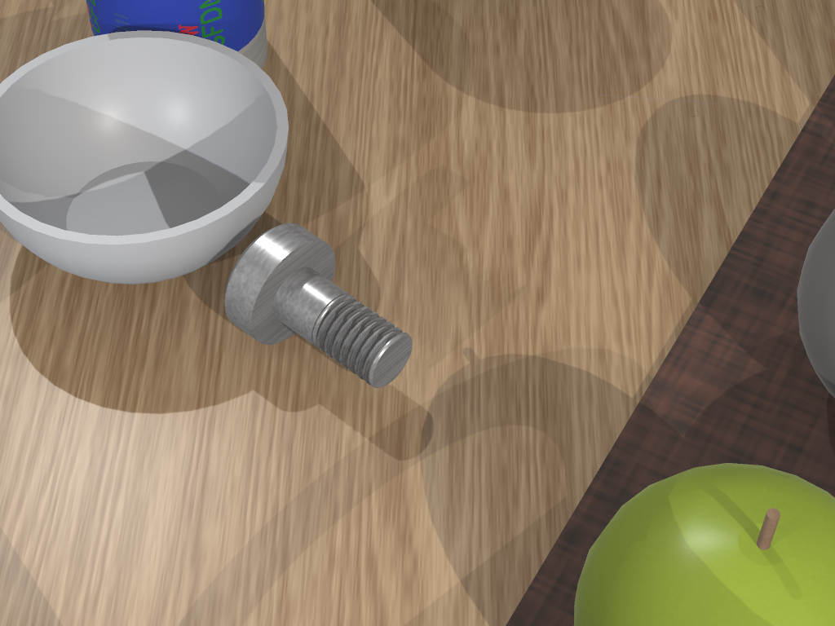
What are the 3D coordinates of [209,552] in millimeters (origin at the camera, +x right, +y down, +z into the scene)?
(-48, 55, 354)

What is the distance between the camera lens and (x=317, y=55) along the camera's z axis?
472mm

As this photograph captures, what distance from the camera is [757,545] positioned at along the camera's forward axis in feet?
0.933

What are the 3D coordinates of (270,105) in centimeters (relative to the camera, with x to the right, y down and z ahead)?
(-3.9, -5.5, 40.7)

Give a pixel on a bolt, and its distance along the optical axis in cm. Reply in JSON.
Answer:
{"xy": [311, 305], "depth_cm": 37.5}

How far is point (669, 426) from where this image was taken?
14.85 inches

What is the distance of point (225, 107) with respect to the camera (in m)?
0.426

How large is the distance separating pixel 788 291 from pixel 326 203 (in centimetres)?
12.9

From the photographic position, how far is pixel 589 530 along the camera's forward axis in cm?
35.7

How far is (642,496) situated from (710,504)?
1.7 centimetres

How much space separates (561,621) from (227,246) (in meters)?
0.128

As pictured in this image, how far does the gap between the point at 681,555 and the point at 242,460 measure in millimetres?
126

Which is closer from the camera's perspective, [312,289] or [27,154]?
[312,289]

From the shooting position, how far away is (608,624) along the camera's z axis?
29.1 centimetres

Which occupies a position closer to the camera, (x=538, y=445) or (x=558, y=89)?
(x=538, y=445)

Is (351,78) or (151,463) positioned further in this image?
(351,78)

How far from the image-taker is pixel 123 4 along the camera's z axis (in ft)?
1.406

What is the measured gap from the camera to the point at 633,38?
0.479 metres
